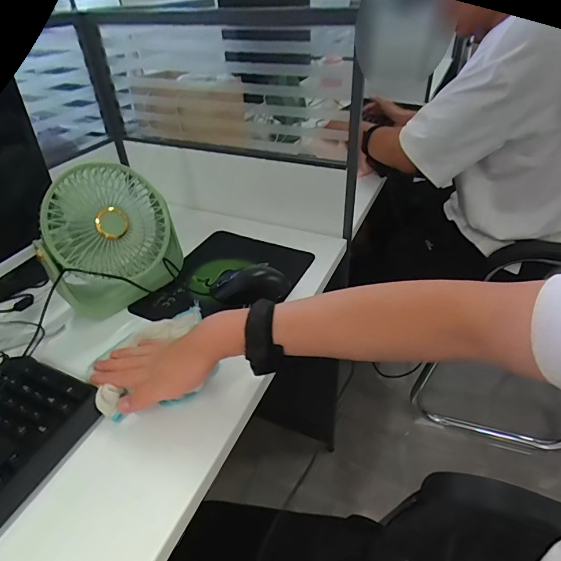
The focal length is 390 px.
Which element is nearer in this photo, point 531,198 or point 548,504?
point 548,504

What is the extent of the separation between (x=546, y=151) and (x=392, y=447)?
2.961 ft

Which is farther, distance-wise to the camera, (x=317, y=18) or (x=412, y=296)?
(x=317, y=18)

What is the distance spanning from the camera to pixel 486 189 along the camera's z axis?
0.86 m

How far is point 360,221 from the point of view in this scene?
1011mm

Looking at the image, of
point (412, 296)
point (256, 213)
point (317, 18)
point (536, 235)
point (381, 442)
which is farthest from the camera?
point (381, 442)

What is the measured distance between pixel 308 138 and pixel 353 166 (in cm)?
10.9

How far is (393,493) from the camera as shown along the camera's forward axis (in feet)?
3.47

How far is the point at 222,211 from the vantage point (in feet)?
2.58

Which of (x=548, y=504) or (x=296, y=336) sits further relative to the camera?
(x=548, y=504)

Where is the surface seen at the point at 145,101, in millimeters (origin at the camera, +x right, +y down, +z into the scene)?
(-264, -351, 770)

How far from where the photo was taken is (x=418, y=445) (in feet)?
3.95

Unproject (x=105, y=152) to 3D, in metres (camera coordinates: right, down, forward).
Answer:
(-0.351, -0.256, 0.791)

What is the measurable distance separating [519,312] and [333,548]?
0.37 meters

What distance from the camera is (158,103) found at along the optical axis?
29.95 inches

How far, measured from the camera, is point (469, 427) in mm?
1199

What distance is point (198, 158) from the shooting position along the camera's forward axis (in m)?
0.74

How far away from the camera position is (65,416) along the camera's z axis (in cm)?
42.0

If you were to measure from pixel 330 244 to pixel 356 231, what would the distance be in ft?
1.05

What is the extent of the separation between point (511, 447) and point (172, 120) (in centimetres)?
125.9

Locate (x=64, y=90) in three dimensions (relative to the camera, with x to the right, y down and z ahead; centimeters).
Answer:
(-43.4, -38.2, 79.0)

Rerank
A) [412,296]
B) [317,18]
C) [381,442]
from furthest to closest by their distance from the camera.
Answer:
[381,442]
[317,18]
[412,296]

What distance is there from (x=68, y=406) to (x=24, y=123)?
354mm
